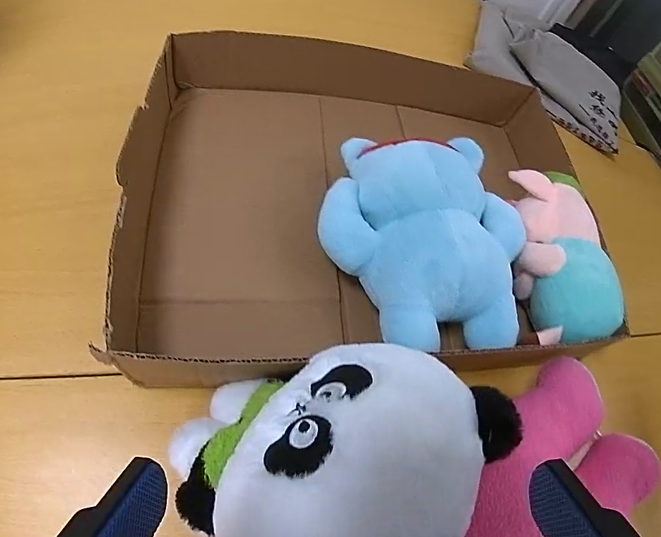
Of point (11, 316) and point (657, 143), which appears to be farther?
point (657, 143)

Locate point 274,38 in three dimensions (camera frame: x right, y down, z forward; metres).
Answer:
(-0.058, -0.240, 0.411)

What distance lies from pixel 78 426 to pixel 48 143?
0.303m

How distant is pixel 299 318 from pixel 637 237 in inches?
21.60

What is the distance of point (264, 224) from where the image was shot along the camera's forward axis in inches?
15.79

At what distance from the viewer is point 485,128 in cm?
54.8

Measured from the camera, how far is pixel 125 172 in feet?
1.002

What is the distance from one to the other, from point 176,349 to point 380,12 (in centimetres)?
64.5

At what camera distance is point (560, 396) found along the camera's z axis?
303 millimetres

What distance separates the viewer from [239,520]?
0.159 meters

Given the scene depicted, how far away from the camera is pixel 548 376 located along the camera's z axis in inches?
12.82

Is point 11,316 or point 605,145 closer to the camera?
point 11,316

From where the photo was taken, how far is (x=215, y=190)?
0.407m

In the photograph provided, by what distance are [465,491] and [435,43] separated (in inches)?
27.46

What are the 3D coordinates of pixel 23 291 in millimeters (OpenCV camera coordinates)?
(-269, 10, 320)

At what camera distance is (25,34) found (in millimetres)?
485

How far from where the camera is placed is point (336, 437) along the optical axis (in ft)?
0.561

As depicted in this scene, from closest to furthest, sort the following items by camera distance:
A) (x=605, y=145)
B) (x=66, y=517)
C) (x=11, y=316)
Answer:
(x=66, y=517) < (x=11, y=316) < (x=605, y=145)

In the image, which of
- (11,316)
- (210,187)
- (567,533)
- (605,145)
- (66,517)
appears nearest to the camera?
(567,533)

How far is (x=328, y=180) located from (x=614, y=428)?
1.364 ft

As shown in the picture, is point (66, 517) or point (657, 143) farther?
point (657, 143)

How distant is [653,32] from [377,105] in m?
0.787

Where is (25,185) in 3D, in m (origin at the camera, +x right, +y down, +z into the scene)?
(-0.308, -0.095, 0.367)
